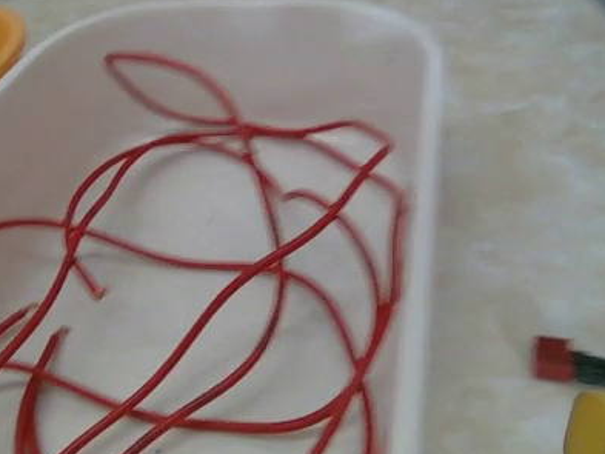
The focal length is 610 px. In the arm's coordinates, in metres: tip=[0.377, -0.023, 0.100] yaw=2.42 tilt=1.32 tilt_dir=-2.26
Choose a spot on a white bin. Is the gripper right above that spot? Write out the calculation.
White bin: pixel (427, 128)
Where the gripper would land: below the image
Offset right in the image ≈ 0.044 m
Offset up in the image ≈ 0.101 m
Image right, in the arm's axes = (cos(yaw), sin(yaw)) = (cos(2.42), sin(2.42)) = (-0.751, 0.661)
Image up, in the arm's axes = (-sin(yaw), cos(yaw)) = (-0.661, -0.751)
Move = offset right × image right + offset up × image up = 0.044 × (-0.751, 0.661) + 0.101 × (-0.661, -0.751) = (-0.100, -0.047) m
New position = tip + move = (0.377, -0.023) + (-0.100, -0.047) = (0.277, -0.070) m
Distance to move = √((-0.100)² + (-0.047)²) = 0.110 m
Lined up (within 0.02 m)? 0.110 ≥ 0.02, so no
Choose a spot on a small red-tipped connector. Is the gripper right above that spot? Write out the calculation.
Small red-tipped connector: pixel (559, 359)
Where the gripper would land: below the image
Offset right in the image ≈ 0.079 m
Offset up in the image ≈ 0.060 m
Image right, in the arm's axes = (cos(yaw), sin(yaw)) = (cos(2.42), sin(2.42)) = (-0.751, 0.661)
Image up, in the arm's axes = (-sin(yaw), cos(yaw)) = (-0.661, -0.751)
Move = offset right × image right + offset up × image up = 0.079 × (-0.751, 0.661) + 0.060 × (-0.661, -0.751) = (-0.099, 0.007) m
New position = tip + move = (0.377, -0.023) + (-0.099, 0.007) = (0.278, -0.016) m
Distance to move = √((-0.099)² + 0.007²) = 0.099 m
Lined up (within 0.02 m)? 0.099 ≥ 0.02, so no
